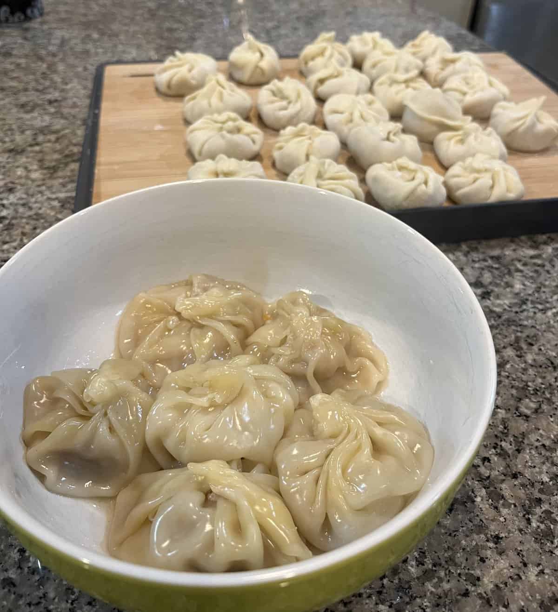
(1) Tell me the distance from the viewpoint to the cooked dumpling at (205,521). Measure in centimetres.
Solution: 24.8
